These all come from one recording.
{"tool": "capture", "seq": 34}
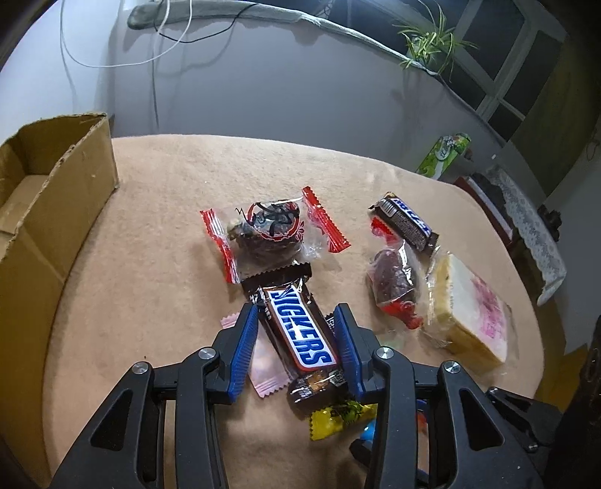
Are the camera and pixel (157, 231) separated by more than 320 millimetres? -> No
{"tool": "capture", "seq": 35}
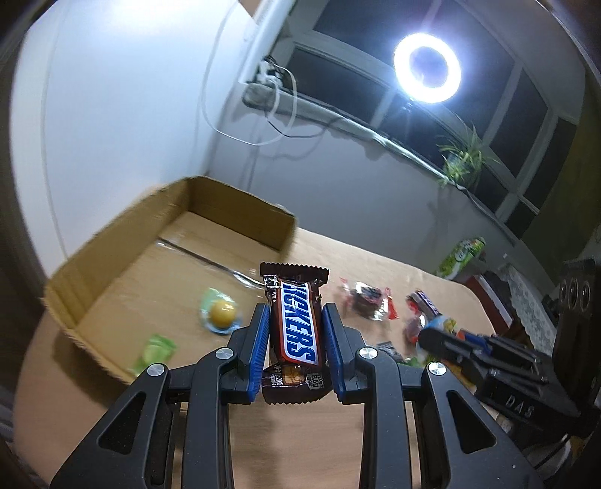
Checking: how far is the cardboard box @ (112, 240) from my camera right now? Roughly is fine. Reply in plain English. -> 174 millimetres or so.
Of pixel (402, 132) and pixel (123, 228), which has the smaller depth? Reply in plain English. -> Closer: pixel (123, 228)
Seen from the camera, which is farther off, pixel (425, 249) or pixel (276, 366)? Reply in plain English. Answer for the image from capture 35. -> Pixel (425, 249) is deeper.
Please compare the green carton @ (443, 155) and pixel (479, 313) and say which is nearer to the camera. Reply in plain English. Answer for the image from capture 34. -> Pixel (479, 313).
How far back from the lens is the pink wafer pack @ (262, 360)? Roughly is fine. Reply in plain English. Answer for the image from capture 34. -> About 112 millimetres from the camera.
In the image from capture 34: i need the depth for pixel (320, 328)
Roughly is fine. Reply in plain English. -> Roughly 114 millimetres from the viewpoint.
